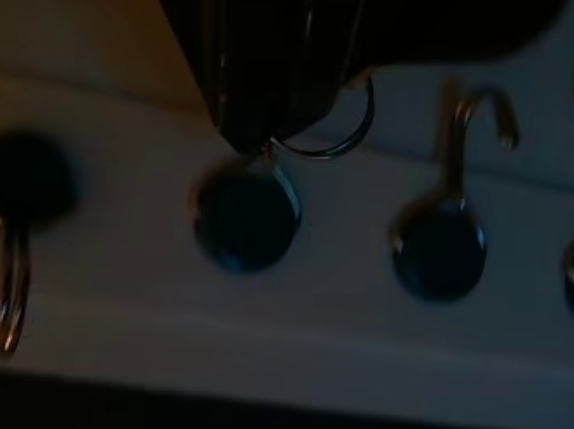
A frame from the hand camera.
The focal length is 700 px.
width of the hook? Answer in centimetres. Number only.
2.3

